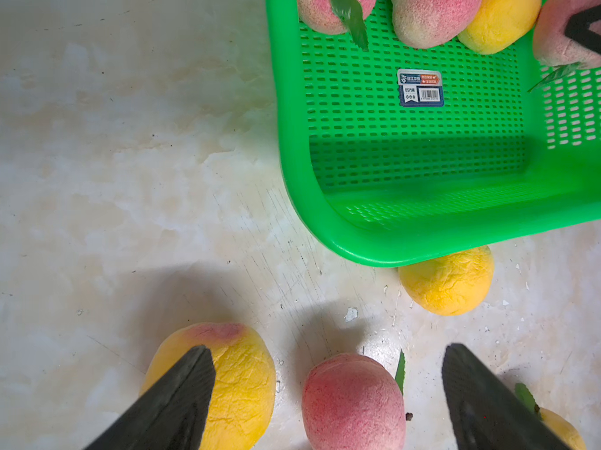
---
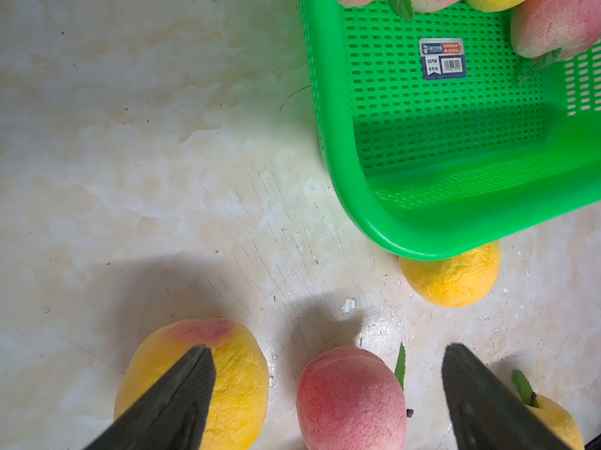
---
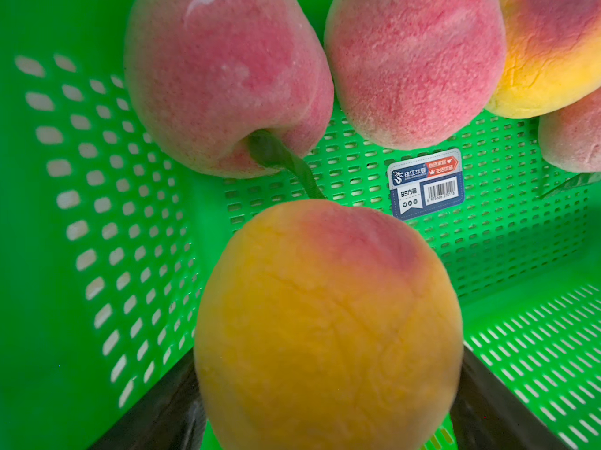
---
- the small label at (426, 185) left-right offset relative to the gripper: right by 0.063 m
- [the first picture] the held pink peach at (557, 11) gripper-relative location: right by 0.205 m, up by 0.108 m, forward by 0.237 m
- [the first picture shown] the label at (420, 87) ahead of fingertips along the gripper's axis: 0.242 m
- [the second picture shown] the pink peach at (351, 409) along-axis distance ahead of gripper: 0.043 m
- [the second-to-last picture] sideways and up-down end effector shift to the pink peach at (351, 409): right by 0.017 m, down by 0.100 m
